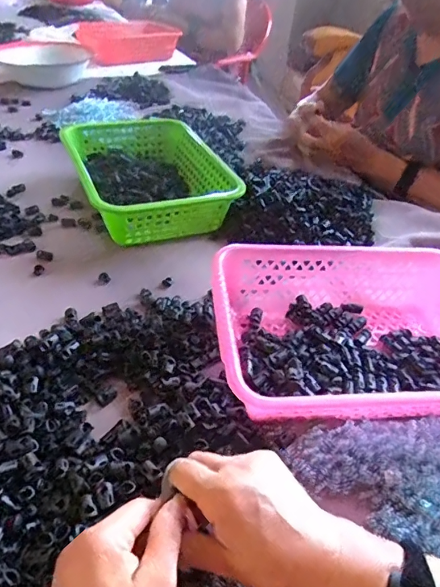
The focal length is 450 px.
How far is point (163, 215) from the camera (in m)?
0.70
